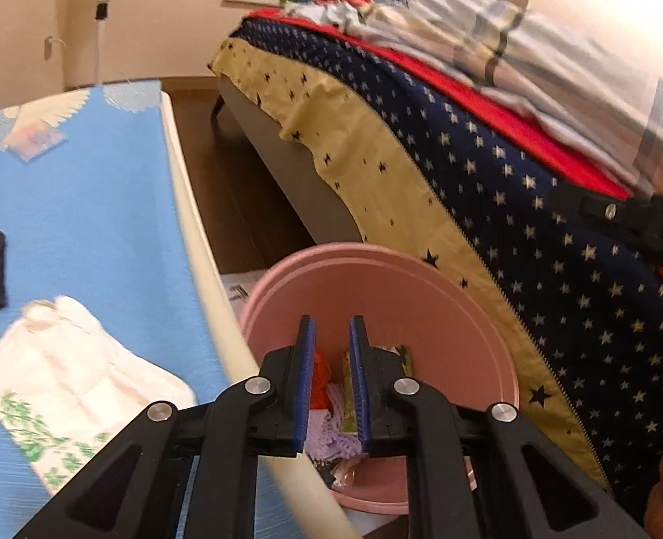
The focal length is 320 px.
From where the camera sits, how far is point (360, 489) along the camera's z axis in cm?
36.3

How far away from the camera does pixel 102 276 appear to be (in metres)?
0.172

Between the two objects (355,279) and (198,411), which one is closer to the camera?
(198,411)

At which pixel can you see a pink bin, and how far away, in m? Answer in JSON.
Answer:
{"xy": [385, 280], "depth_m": 0.340}

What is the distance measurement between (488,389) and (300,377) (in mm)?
263

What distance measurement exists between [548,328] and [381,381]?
0.801 ft

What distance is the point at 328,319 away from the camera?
0.357 metres

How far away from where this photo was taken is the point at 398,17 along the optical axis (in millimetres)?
429

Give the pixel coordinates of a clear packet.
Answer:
(35,140)

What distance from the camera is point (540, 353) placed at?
0.247 metres

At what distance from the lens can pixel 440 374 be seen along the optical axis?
1.133ft

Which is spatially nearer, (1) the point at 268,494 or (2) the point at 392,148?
(1) the point at 268,494

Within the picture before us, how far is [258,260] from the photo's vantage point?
0.708 metres

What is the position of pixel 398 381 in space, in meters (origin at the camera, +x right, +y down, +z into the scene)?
(0.017, 0.030, 0.079)

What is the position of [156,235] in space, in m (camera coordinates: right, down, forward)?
(-0.123, -0.022, 0.201)

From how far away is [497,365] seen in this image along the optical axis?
27.3cm

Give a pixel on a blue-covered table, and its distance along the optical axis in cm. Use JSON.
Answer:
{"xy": [73, 229], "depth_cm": 18.7}

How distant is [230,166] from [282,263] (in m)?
0.788

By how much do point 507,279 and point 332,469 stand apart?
0.315 metres

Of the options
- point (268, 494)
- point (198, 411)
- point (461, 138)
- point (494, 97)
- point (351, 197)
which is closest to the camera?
point (198, 411)
